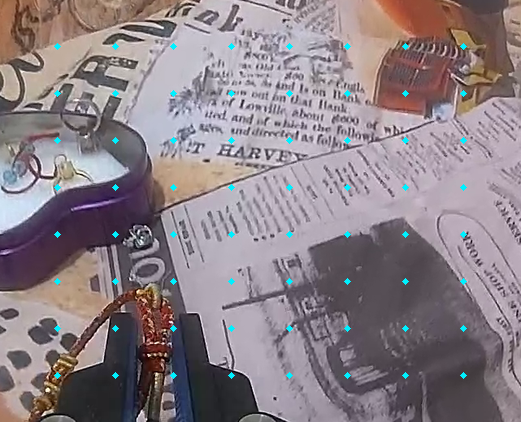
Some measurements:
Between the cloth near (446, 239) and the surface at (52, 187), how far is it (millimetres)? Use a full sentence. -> Between the surface at (52, 187) and the cloth near (446, 239), the distance is 189 mm.
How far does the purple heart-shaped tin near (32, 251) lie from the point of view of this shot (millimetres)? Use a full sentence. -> From where the picture was taken, the purple heart-shaped tin near (32, 251) is about 198 mm away.
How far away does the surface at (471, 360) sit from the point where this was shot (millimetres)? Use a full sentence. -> The surface at (471, 360) lies at roughly 178 mm from the camera.
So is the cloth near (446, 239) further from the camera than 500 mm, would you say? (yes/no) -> No
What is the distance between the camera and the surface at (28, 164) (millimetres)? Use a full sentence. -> Seen from the camera, the surface at (28, 164) lies at a depth of 237 mm.
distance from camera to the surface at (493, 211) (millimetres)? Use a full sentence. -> The distance between the lens and the surface at (493, 211) is 235 mm.
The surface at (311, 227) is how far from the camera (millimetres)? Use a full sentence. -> The z-distance from the camera to the surface at (311, 227) is 234 mm.
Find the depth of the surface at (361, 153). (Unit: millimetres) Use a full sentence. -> Looking through the camera, the surface at (361, 153) is about 273 mm away.
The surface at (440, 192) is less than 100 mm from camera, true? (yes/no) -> No
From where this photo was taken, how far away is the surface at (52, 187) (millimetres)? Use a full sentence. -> The z-distance from the camera to the surface at (52, 187) is 227 mm.
